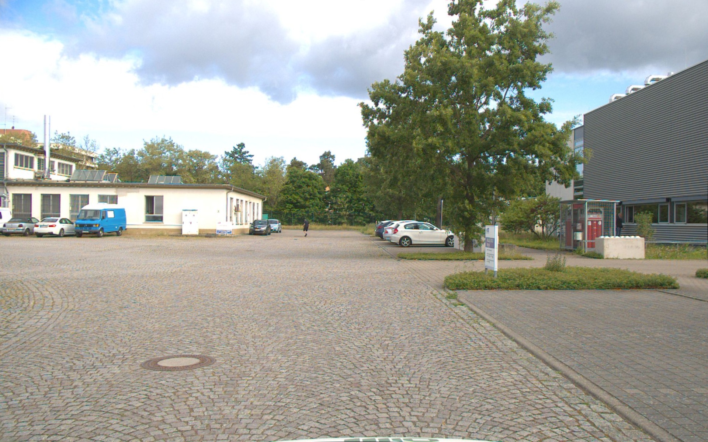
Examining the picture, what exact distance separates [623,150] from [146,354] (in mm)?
35218

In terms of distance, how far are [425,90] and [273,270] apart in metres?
9.58

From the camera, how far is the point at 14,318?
31.6 ft

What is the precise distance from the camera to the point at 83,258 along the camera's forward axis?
22.6 m

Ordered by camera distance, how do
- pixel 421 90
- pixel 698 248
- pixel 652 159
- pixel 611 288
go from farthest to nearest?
pixel 652 159, pixel 698 248, pixel 421 90, pixel 611 288

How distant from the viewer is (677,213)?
101 feet

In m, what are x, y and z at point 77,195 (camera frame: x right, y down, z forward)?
(-24.27, -1.77, 51.20)

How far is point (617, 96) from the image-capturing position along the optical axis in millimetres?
40554

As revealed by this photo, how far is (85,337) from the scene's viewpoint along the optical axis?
7902mm

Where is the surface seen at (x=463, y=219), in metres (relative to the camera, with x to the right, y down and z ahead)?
(4.14, 0.08, 23.78)

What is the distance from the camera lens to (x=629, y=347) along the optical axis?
23.1 feet

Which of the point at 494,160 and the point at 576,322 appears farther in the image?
the point at 494,160

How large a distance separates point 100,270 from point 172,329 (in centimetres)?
1051

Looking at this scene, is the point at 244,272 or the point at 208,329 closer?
the point at 208,329

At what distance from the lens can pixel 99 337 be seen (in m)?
7.84

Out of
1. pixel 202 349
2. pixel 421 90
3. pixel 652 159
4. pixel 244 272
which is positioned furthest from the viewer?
pixel 652 159

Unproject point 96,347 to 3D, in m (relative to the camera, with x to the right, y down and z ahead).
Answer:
(-3.25, 1.52, 7.33)

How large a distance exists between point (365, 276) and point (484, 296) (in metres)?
5.19

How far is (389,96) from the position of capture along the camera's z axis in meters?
24.1

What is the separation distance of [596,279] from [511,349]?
742cm

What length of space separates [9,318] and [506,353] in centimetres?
779

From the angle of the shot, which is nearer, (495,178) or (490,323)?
(490,323)

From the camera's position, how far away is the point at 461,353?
22.3 ft
